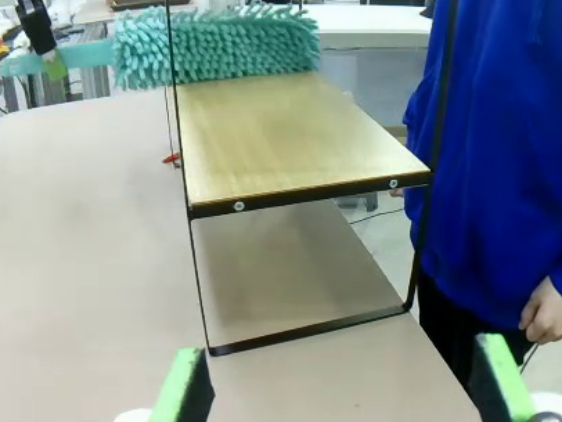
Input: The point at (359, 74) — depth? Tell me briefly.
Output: Seen from the camera, the point at (359, 74) lies at a depth of 360 cm.
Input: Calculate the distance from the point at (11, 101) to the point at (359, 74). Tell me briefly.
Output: Between the point at (11, 101) and the point at (359, 74), the distance is 241 cm.
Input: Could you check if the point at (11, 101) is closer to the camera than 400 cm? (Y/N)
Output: Y
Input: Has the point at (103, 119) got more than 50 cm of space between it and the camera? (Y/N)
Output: Y
